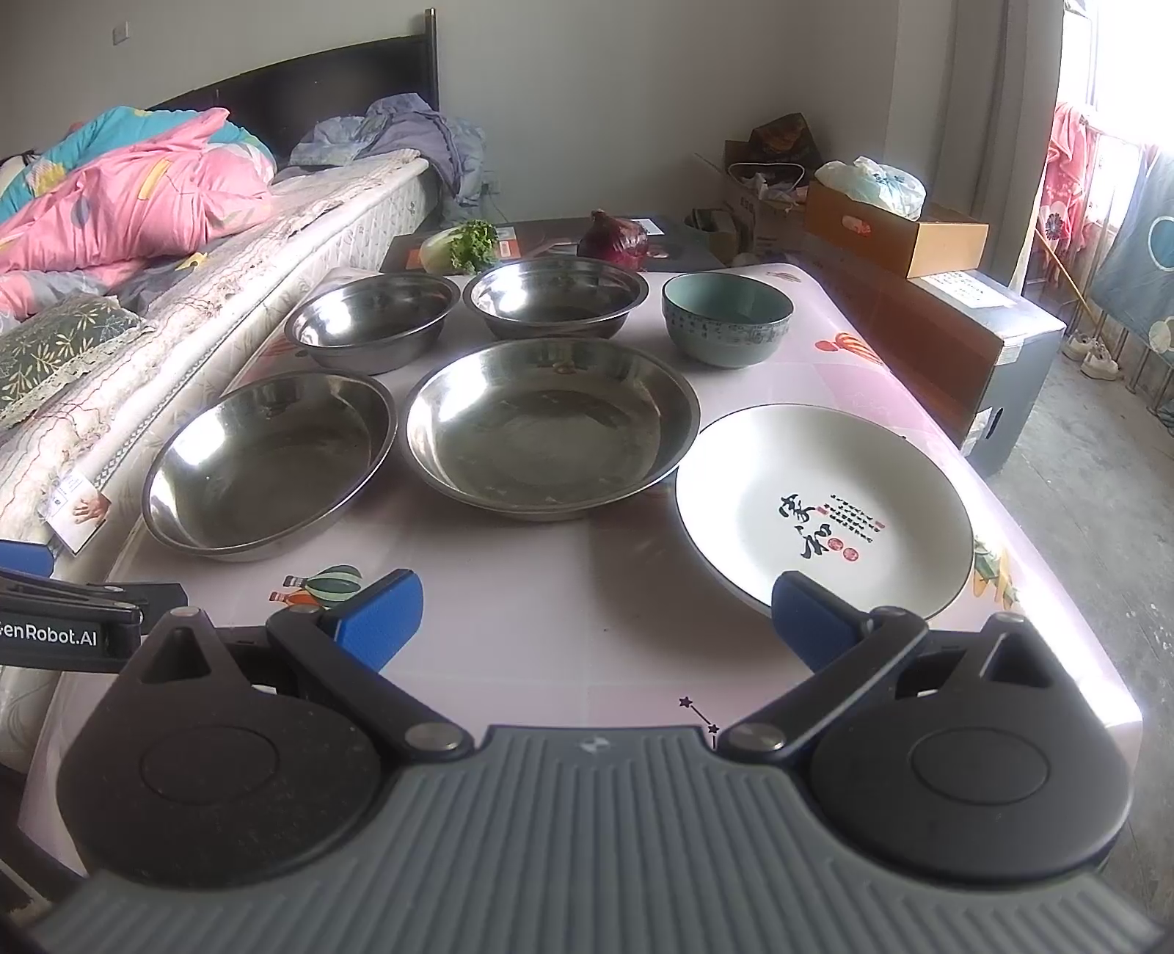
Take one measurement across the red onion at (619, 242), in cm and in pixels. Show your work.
True size ≈ 8.9 cm
Endpoints: (586, 232), (647, 251)
Size in the image = √((647 − 586)² + (251 − 232)²) = 64 px
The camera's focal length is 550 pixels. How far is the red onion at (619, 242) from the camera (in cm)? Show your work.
Depth = focal length × true size ÷ size in the image = 550 × 8.9 ÷ 64 = 76.5 cm
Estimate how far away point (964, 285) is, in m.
0.942
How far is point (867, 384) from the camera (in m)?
0.452
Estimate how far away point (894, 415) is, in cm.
41.7
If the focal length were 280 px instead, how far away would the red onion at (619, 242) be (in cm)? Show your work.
Depth = focal length × true size ÷ size in the image = 280 × 8.9 ÷ 64 = 38.9 cm
